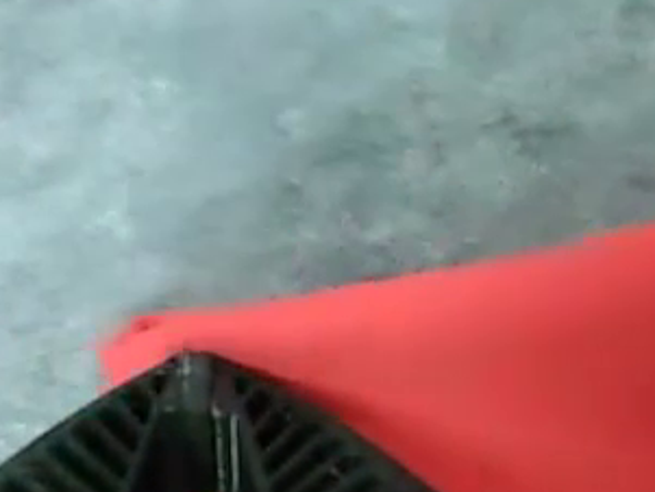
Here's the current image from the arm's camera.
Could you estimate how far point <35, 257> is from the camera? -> 12.4cm
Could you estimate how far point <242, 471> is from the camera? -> 10.9cm
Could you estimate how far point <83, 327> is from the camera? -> 12.7cm
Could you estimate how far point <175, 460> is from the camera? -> 11.5cm
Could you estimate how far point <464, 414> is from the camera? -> 12.9cm
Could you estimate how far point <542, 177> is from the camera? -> 12.8cm
